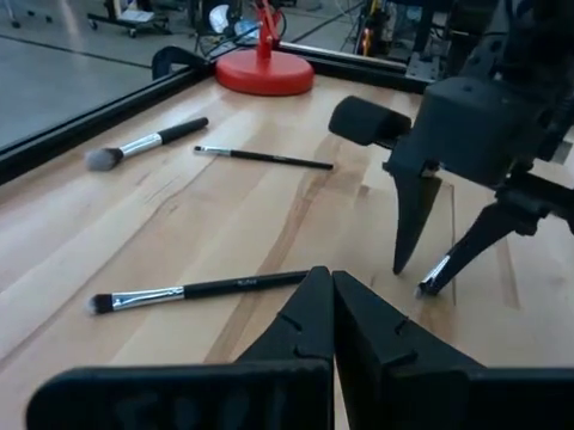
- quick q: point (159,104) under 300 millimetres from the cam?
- no
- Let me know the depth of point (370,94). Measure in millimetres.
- around 586 millimetres
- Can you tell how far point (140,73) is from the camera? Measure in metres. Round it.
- around 3.01 metres
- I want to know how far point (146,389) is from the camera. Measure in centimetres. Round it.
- around 4 centimetres
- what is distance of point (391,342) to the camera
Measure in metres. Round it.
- around 0.06 metres
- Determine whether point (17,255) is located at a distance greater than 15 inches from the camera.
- no
